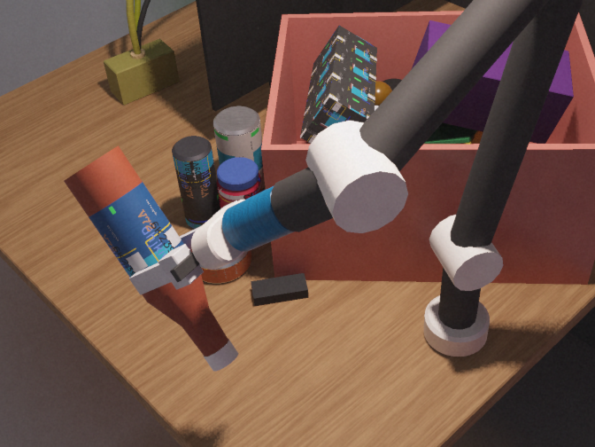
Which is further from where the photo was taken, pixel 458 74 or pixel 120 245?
pixel 120 245

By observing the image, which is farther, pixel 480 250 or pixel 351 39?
pixel 351 39

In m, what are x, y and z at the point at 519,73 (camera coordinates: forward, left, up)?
(0.739, -0.199, 0.135)

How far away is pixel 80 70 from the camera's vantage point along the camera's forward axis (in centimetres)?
147.4

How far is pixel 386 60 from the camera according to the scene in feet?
3.854

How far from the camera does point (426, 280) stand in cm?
106.4

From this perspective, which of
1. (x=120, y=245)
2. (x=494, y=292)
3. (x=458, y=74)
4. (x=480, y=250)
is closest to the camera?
(x=458, y=74)

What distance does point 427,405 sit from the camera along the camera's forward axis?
3.056 feet

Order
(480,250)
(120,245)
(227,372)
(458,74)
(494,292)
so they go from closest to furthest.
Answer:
(458,74), (120,245), (480,250), (227,372), (494,292)

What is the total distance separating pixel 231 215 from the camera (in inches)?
26.81

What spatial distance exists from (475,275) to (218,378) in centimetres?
32.5

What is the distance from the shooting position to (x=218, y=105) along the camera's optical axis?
4.037ft

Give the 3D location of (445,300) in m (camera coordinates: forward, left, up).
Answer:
(0.942, -0.170, -0.088)

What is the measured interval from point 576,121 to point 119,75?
2.370 ft

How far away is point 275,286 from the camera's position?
105.3 centimetres

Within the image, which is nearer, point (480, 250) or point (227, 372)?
point (480, 250)

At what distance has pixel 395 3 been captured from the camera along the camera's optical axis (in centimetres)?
140.5

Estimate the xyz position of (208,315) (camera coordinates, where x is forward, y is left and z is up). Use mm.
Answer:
(781, 85, -88)

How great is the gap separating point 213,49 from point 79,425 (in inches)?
36.35

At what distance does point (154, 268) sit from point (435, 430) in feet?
1.266

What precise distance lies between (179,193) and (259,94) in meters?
0.271

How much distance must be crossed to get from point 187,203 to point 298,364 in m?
0.286

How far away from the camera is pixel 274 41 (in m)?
1.246
